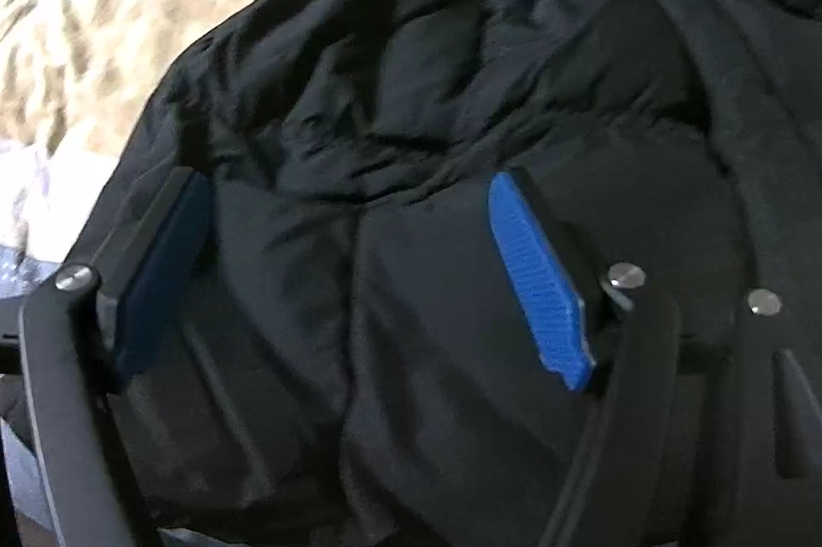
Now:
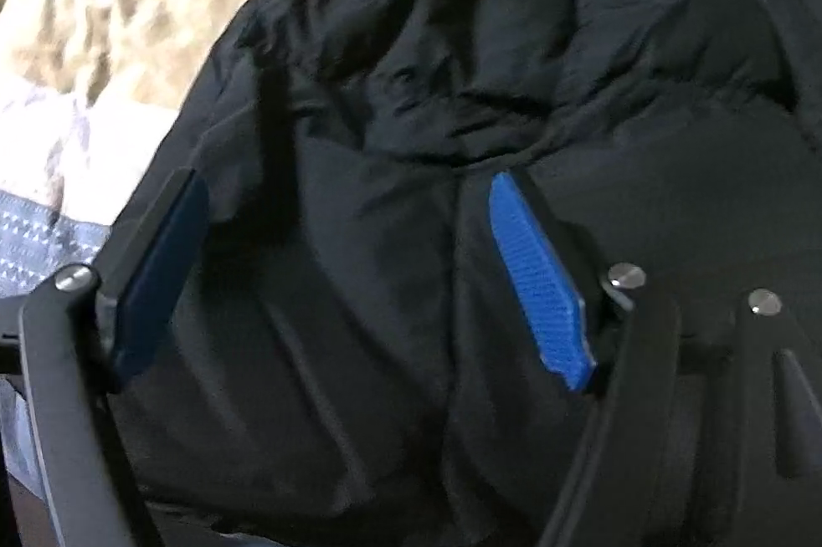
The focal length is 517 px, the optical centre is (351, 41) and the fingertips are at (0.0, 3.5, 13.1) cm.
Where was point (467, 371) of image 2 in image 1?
[363, 386]
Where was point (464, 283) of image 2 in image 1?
[361, 309]
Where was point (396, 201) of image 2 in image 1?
[300, 236]
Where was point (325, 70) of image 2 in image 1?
[242, 120]
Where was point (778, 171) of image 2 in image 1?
[681, 194]
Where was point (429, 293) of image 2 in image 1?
[328, 317]
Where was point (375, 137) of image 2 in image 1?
[285, 179]
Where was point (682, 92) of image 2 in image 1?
[577, 122]
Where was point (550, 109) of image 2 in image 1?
[447, 146]
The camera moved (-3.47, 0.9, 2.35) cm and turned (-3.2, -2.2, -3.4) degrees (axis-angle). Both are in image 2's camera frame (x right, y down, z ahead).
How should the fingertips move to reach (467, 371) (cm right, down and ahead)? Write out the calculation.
Match in image 1: (363, 386)
Lens distortion: too large to triangulate
Estimated depth: about 14.0 cm
Right of the camera: about 3.8 cm
Down from the camera: about 10.8 cm
Offset = (right, down, depth) - fingertips = (3.8, 10.8, 14.0) - (0.0, 3.5, 13.1) = (3.8, 7.3, 0.9) cm
Would closing now pinch that exact spot? no
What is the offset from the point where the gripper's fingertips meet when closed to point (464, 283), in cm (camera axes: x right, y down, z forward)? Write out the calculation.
Match in image 1: (361, 309)
Lens distortion: too large to triangulate
Estimated depth: about 16.3 cm
Right of the camera: about 4.0 cm
Down from the camera: about 8.5 cm
Offset = (right, down, depth) - fingertips = (4.0, 8.5, 16.3) - (0.0, 3.5, 13.1) = (4.0, 5.0, 3.2) cm
Would closing now pinch that exact spot? no
